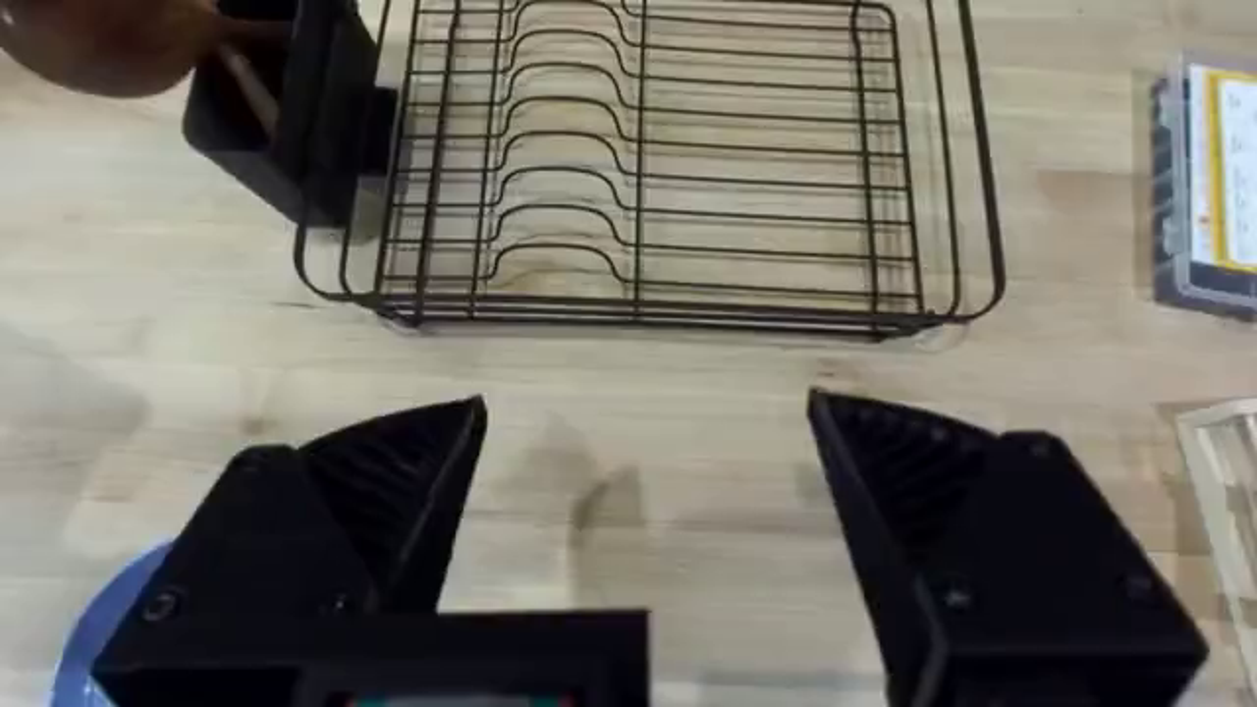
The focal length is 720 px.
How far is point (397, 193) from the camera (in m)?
0.51
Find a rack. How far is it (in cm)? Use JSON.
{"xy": [678, 165], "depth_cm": 52.7}
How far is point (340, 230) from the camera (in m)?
0.51
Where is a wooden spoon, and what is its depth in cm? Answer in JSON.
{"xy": [110, 48], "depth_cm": 30.5}
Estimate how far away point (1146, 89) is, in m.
0.56
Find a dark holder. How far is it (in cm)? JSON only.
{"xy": [299, 167], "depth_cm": 41.0}
